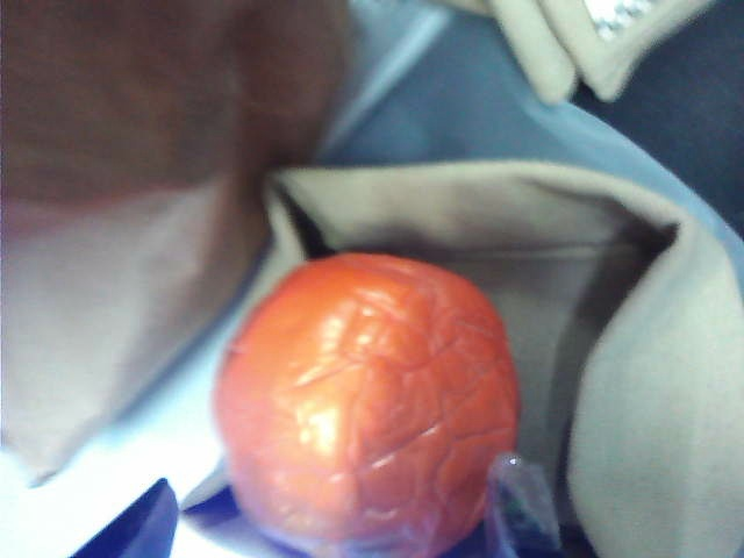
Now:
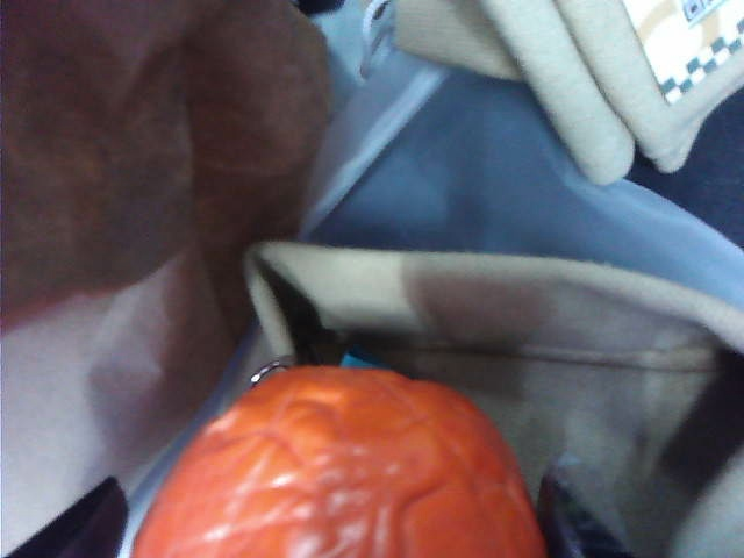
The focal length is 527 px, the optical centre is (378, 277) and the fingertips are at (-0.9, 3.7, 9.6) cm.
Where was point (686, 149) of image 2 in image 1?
[619, 81]
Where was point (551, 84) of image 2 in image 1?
[512, 17]
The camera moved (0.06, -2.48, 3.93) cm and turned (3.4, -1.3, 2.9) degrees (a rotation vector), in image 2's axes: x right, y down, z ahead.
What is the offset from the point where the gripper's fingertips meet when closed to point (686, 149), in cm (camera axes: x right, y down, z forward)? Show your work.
In image 1: (619, 81)
Lens distortion: small
With the camera's turn undone = (619, 81) rotated by (-3.4, 1.3, -2.9) degrees = (619, 102)
Disparity in x = 619 - 686 = -67 px
Pixels from centre = 619 - 378 = 241 px
Depth = (focal length · move right - pixels from centre · move ahead) / disparity = (527 · 0.06 - 241 · 3.93) / (-67) = (31.62 - 947.13) / (-67) = -915.51 / (-67) = 13.7 cm
Right of the camera = (x - centre x) · depth / focal length = (686 - 378) · 13.7 / 527 = 8.0 cm
Down from the camera = (y - centre y) · depth / focal length = (149 - 277) · 13.7 / 527 = -3.3 cm
From the fingertips = (right, down, depth) - fingertips = (8.0, -3.3, 13.7) - (-0.9, 3.7, 9.6) = (8.9, -7.0, 4.1) cm
Between the fingers? no
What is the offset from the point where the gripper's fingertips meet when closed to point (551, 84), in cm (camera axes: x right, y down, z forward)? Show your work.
In image 1: (512, 17)
Lens distortion: small
With the camera's turn undone = (512, 17) rotated by (-3.4, 1.3, -2.9) degrees = (509, 47)
Disparity in x = 509 - 551 = -42 px
Pixels from centre = 509 - 378 = 131 px
Depth = (focal length · move right - pixels from centre · move ahead) / disparity = (527 · 0.06 - 131 · 3.93) / (-42) = (31.62 - 514.83) / (-42) = -483.21 / (-42) = 11.5 cm
Right of the camera = (x - centre x) · depth / focal length = (551 - 378) · 11.5 / 527 = 3.8 cm
Down from the camera = (y - centre y) · depth / focal length = (84 - 277) · 11.5 / 527 = -4.2 cm
From the fingertips = (right, down, depth) - fingertips = (3.8, -4.2, 11.5) - (-0.9, 3.7, 9.6) = (4.7, -7.9, 1.9) cm
Between the fingers? no
